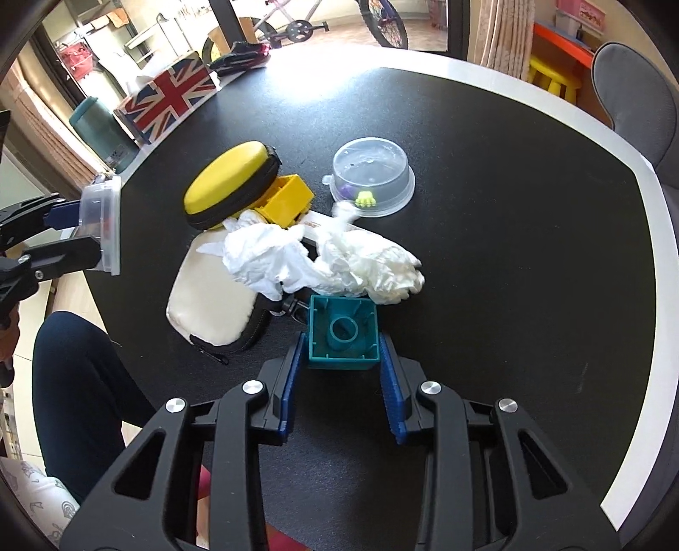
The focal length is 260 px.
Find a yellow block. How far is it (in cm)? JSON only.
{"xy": [286, 198], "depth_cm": 15.1}
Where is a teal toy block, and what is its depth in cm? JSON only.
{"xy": [343, 333], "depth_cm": 11.8}
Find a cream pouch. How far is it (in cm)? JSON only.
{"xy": [211, 305], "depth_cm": 14.3}
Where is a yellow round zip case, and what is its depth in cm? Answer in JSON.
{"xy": [229, 184], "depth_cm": 13.9}
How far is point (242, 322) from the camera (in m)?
0.137
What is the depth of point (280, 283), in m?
0.129
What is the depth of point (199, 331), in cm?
13.8
